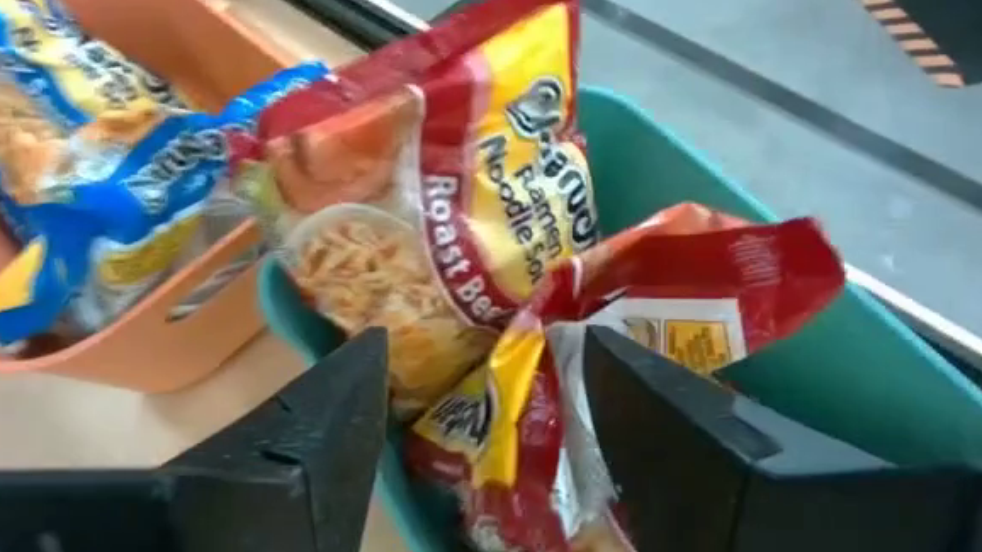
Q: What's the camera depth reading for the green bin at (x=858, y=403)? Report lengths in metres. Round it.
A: 0.15 meters.
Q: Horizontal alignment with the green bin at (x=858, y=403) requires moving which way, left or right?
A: Right.
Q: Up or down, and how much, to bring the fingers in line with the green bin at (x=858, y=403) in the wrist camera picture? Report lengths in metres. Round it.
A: Down 0.03 meters.
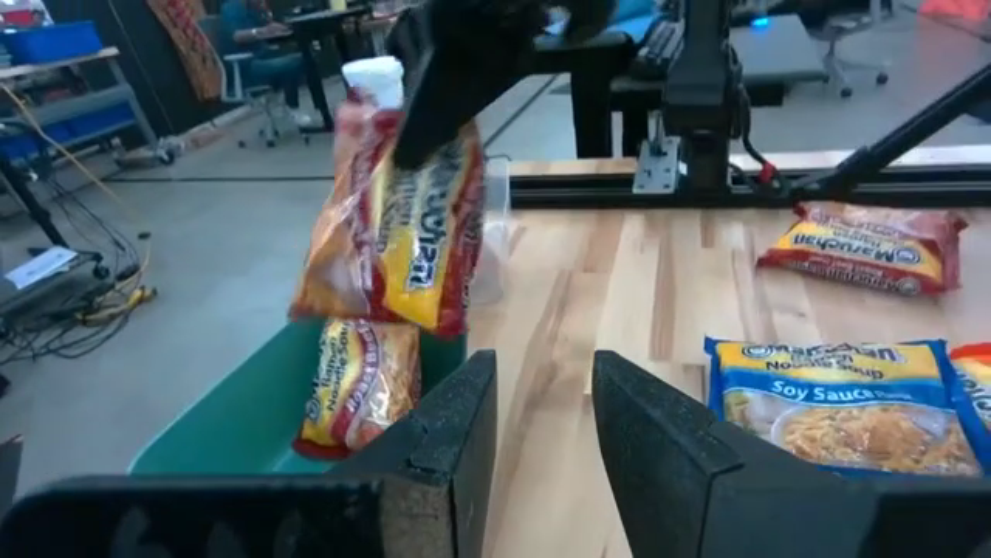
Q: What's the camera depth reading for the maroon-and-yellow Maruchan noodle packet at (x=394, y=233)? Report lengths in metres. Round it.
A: 0.25 meters.
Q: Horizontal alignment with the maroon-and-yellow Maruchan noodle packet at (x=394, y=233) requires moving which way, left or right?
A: Left.
